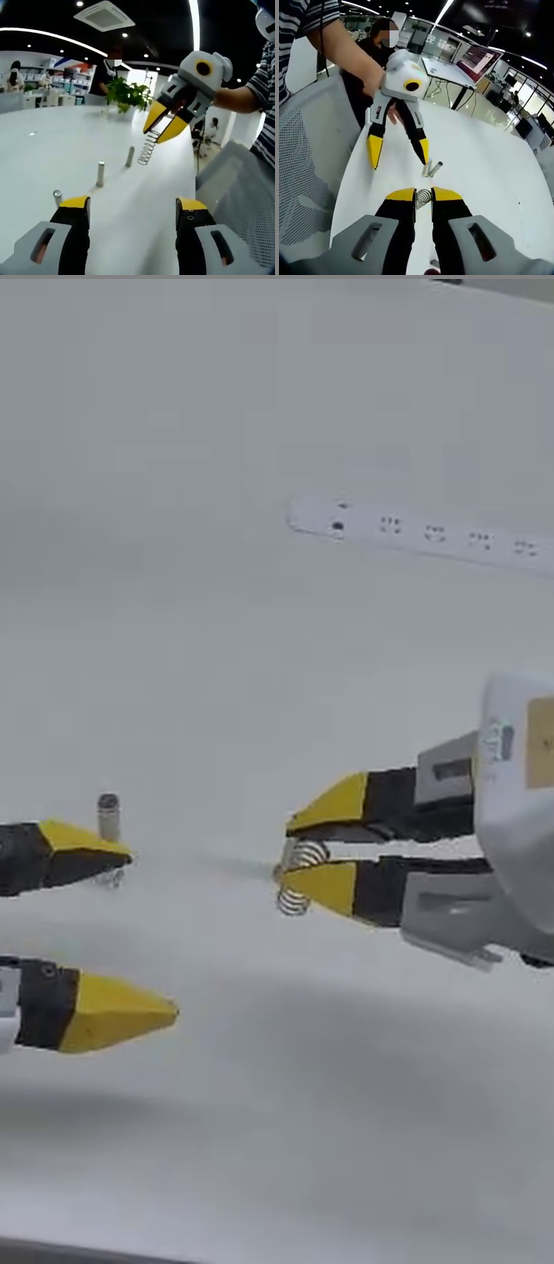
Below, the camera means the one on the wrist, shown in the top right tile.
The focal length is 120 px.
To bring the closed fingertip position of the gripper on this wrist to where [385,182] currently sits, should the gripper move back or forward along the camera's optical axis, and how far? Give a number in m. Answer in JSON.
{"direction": "forward", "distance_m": 0.123}

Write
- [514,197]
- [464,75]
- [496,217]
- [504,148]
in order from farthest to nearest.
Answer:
[464,75]
[504,148]
[514,197]
[496,217]

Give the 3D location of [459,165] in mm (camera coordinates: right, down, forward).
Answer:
(130, 86, 350)

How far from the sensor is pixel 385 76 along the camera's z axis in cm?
18.3

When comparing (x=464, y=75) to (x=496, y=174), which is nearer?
(x=496, y=174)

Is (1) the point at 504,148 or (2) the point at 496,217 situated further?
(1) the point at 504,148

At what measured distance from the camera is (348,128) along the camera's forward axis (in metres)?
0.273

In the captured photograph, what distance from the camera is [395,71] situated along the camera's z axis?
0.174 metres

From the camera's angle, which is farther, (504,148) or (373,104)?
(504,148)

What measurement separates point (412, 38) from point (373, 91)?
554.6cm

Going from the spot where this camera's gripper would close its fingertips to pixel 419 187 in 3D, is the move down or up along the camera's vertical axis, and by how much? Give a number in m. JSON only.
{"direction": "down", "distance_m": 0.055}

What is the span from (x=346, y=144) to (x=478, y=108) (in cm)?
351.7

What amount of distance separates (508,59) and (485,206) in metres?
6.642

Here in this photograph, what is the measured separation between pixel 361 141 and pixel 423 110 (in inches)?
11.51

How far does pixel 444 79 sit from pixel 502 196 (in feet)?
1.757

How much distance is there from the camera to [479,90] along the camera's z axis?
409.6cm

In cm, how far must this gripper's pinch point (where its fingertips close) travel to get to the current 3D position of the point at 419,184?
15.2

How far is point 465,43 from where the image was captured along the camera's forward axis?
381.4cm

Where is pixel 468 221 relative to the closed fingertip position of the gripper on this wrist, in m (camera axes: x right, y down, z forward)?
(0.021, -0.013, -0.074)

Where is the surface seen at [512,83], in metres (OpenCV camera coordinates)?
(3.645, -2.061, 3.199)

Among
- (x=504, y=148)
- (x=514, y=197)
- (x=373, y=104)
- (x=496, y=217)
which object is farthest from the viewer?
(x=504, y=148)

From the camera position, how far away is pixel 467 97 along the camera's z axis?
10.478 ft

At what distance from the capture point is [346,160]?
10.23 inches

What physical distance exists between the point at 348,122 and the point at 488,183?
45.2cm

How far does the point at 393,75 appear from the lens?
17.4cm

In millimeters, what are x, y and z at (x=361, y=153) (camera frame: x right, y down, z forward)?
(-136, 39, 278)

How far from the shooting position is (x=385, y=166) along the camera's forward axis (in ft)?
0.908
